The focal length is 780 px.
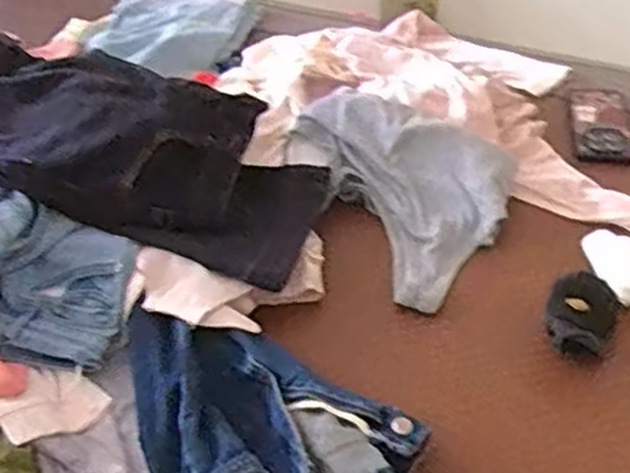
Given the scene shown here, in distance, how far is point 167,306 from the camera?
0.756 meters

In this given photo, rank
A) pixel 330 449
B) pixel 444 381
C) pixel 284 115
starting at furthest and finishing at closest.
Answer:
pixel 284 115, pixel 444 381, pixel 330 449

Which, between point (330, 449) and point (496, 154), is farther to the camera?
point (496, 154)

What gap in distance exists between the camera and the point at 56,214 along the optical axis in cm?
81.2

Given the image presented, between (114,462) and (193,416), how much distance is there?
0.302 ft

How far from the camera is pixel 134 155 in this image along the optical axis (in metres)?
0.850

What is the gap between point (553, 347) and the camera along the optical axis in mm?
750

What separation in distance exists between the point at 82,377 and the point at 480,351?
0.389m

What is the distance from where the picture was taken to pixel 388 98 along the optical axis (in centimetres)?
100.3

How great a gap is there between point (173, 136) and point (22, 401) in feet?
1.085

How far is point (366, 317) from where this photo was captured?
804mm

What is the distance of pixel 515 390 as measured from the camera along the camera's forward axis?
2.414 ft

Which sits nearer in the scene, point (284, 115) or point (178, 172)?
point (178, 172)

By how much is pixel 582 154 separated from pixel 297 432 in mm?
548

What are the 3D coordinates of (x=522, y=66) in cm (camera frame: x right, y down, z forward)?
(30.4, -24.9, 115.4)

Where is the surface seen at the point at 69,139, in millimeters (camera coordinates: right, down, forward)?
(-266, -105, 839)

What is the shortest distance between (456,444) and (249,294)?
0.835ft

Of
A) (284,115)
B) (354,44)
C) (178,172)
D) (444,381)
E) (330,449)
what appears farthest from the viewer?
(354,44)

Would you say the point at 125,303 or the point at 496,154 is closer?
the point at 125,303

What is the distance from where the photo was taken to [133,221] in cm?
82.8

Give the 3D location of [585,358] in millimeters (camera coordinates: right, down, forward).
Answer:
(259, 117, 746)

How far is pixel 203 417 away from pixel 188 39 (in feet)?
2.312

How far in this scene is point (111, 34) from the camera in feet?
3.991
